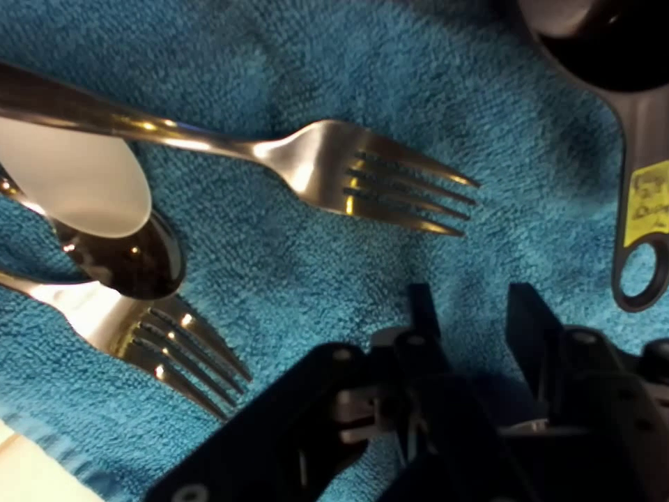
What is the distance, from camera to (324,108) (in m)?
0.162

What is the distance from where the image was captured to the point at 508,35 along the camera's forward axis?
0.158 meters

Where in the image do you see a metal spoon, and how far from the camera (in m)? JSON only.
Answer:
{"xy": [141, 268], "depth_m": 0.168}

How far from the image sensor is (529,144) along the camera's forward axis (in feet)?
0.553

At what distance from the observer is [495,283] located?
18.5cm

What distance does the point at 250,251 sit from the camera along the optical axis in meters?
0.174

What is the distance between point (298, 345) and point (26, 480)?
0.112m

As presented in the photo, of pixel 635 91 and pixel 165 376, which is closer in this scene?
pixel 635 91

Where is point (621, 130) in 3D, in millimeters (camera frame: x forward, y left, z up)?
(142, -84, 35)

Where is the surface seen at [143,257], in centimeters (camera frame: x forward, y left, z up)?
(16.7, 6.0, -0.2)

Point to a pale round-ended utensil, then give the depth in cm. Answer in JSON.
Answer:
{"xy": [80, 178], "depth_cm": 15.7}

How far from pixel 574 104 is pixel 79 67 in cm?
15.4

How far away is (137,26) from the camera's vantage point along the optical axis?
0.500 ft

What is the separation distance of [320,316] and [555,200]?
0.093 meters

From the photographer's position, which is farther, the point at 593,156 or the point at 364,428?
the point at 593,156

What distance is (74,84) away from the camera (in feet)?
0.502

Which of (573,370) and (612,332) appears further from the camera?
(612,332)

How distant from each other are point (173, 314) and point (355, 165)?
7.8 cm

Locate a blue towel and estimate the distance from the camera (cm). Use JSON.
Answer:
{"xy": [357, 272], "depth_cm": 17.9}

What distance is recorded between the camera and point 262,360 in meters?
0.184
